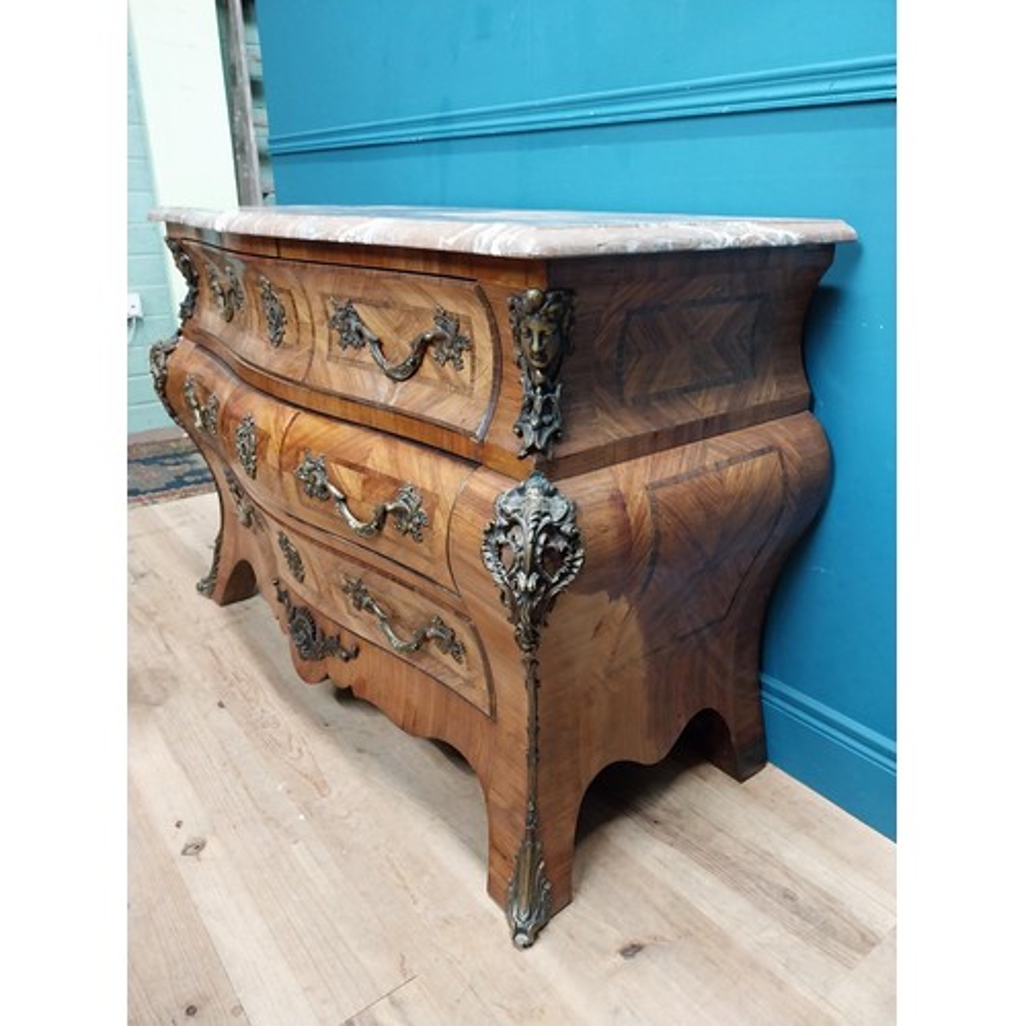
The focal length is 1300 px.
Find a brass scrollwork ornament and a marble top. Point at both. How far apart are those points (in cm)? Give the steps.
Brass scrollwork ornament: at (530, 594), depth ≈ 185.4 cm
Marble top: at (507, 226), depth ≈ 176.4 cm
Offset in the image plane ≈ 50.6 cm
Depth offset = 185.4 - 176.4 = 9.0 cm
Straight-line distance = √(offset in the image plane² + depth offset²) = √(50.6² + 9.0²) = 51.4 cm
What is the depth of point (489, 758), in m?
2.148
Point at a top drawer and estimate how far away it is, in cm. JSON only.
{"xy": [353, 331], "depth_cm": 216.7}
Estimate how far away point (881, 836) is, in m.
2.347
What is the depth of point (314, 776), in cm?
255.5
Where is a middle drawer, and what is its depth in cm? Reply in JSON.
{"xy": [333, 470], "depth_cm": 221.5}
